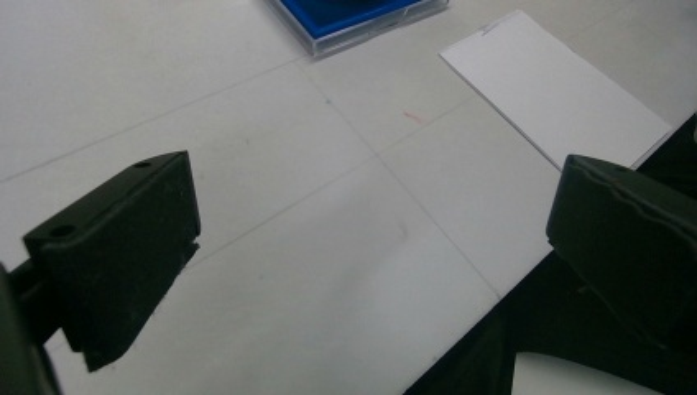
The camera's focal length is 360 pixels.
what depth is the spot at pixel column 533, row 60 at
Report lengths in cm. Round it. 28 cm
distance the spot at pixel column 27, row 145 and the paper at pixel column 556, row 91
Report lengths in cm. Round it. 34 cm
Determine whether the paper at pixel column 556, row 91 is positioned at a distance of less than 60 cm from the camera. yes
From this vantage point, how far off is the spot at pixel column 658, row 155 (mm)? 257 mm
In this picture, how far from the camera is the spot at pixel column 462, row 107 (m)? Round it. 0.25 m
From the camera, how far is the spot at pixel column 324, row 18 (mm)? 249 mm
